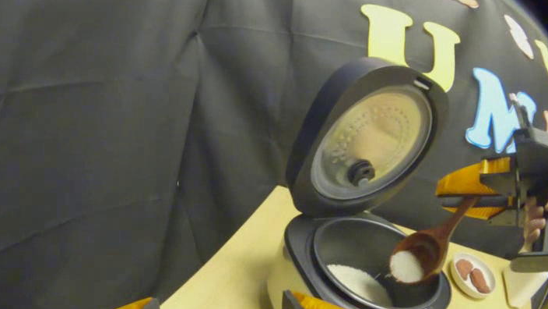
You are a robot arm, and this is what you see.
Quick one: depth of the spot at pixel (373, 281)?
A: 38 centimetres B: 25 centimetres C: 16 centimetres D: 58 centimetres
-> A
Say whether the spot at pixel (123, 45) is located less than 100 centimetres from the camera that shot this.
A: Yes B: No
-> A
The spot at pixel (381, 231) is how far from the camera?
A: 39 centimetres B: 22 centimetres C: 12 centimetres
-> A
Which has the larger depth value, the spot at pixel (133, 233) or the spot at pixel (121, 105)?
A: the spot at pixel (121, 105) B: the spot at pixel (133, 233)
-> B
